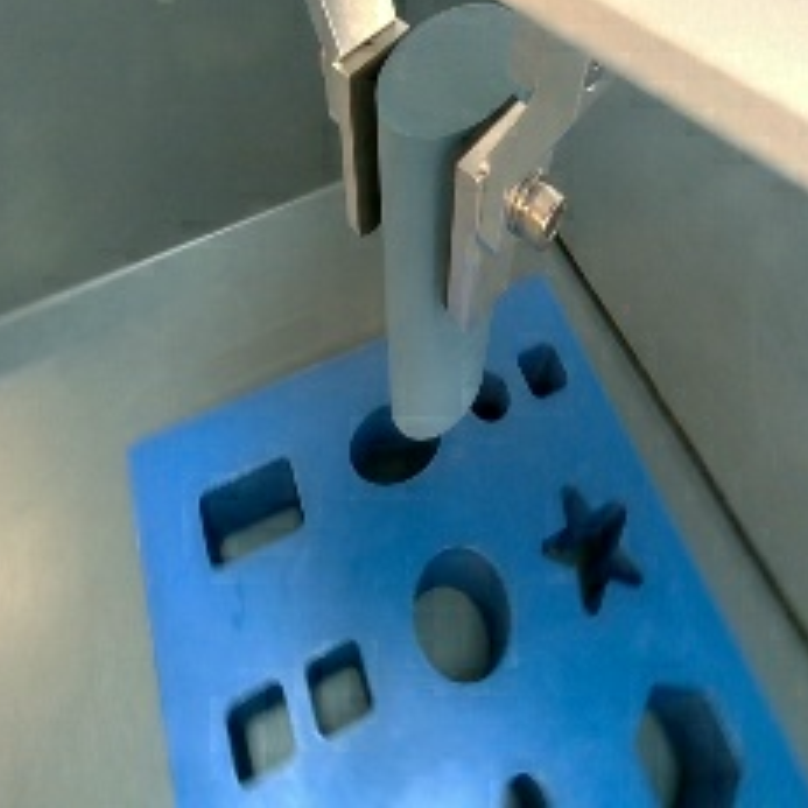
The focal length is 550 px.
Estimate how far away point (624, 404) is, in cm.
33.8
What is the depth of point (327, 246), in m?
0.375
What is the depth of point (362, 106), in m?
0.130
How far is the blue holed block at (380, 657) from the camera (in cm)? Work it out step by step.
Real size ≈ 22.7 cm
Endpoints: (168, 741), (676, 540)
Size in the image = √((676 - 168)² + (741 - 540)²) = 546 px
Distance from the camera = focal length · real size / size in the image = 550 · 22.7 / 546 = 22.9 cm
